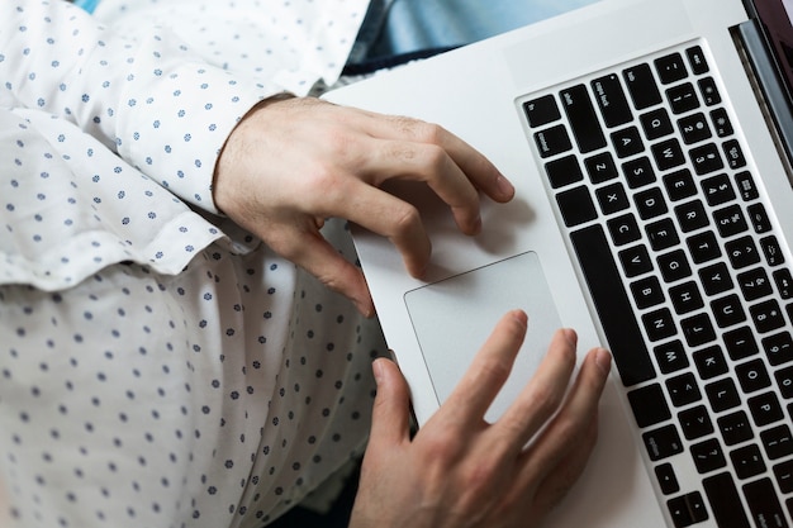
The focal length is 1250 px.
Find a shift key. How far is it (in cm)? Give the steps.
Location: (583, 118)
Edges: (570, 88), (594, 150)
Span in pixels = sqrt((594 - 570)**2 + (150 - 88)**2) = 66 px
True span ~ 3.8 cm
Depth = focal length * true span / span in pixels = 1250 * 3.8 / 66 = 72.0 cm
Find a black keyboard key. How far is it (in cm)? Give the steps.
Location: (613, 305)
Edges: (584, 228), (641, 381)
Span in pixels = sqrt((641 - 584)**2 + (381 - 228)**2) = 163 px
True span ~ 9.2 cm
Depth = focal length * true span / span in pixels = 1250 * 9.2 / 163 = 70.6 cm
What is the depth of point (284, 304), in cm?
77.7
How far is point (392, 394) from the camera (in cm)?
70.0
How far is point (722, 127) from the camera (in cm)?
71.0
